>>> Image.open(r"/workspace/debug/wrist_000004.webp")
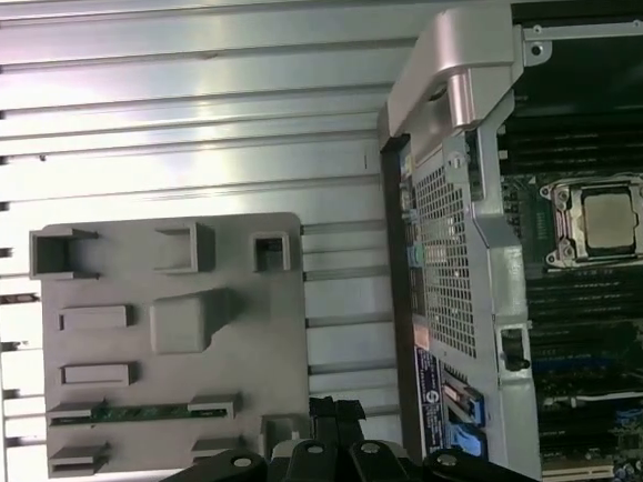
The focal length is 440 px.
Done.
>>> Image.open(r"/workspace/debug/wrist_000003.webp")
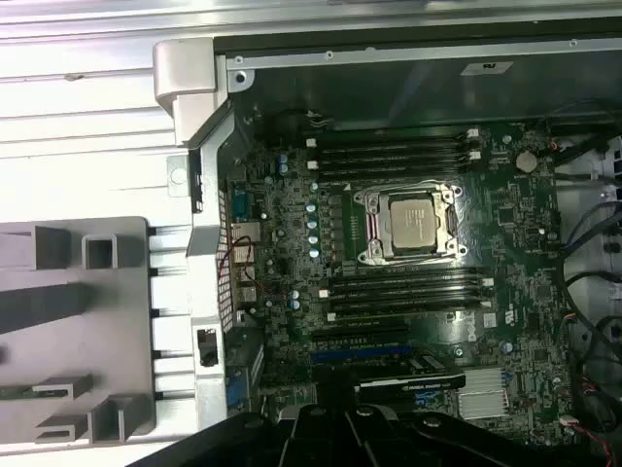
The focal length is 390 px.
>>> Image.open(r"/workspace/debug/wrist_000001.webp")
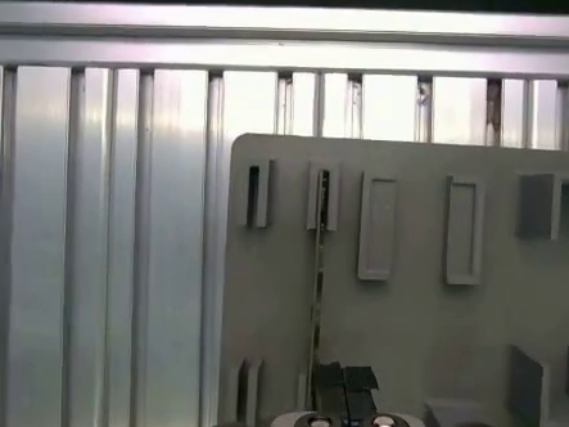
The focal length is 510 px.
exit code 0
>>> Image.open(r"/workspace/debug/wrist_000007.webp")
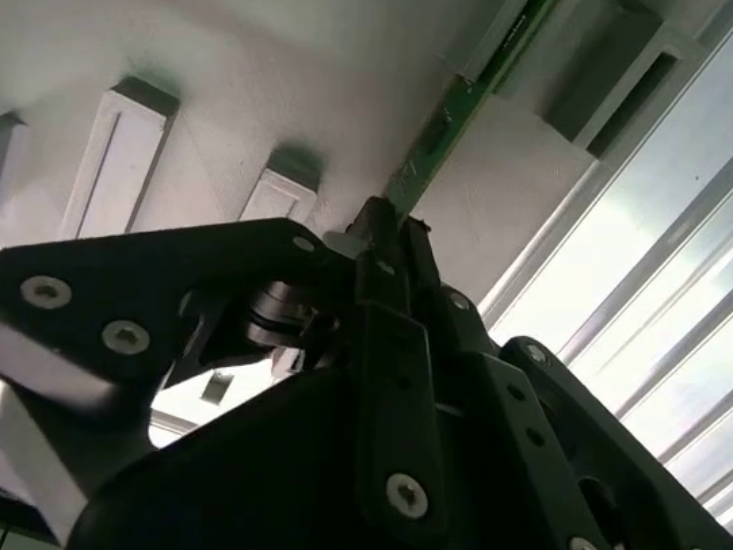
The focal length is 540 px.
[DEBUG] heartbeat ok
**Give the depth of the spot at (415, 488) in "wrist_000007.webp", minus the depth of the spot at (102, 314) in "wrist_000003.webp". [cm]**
-29.6

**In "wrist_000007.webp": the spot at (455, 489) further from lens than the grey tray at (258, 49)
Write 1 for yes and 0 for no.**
0

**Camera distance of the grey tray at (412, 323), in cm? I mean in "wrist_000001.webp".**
28.2

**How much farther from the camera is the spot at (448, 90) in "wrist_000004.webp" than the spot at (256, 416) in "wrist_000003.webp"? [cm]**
11.8

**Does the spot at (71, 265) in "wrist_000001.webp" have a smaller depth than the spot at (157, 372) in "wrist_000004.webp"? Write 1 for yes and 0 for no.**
1

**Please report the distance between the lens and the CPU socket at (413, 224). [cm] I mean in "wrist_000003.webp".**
35.2

